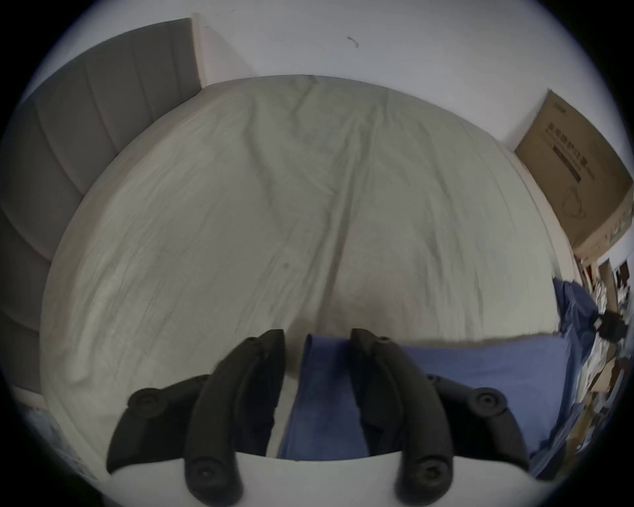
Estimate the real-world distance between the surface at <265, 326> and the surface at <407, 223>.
14.5 cm.
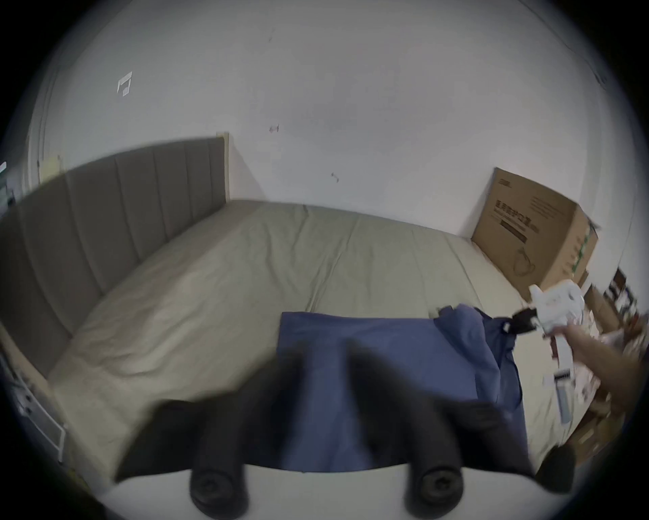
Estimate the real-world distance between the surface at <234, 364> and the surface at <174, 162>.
67.8 cm.
